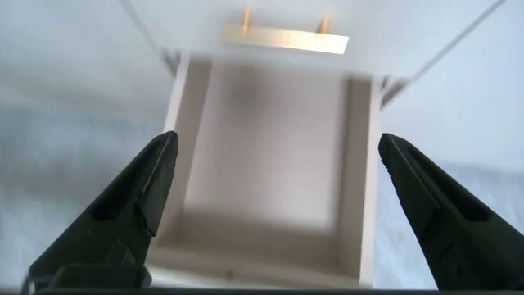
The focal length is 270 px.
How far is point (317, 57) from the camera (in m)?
0.370
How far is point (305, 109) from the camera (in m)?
0.604
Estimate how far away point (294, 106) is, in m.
0.605
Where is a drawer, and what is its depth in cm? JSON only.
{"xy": [399, 31], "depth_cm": 29.9}
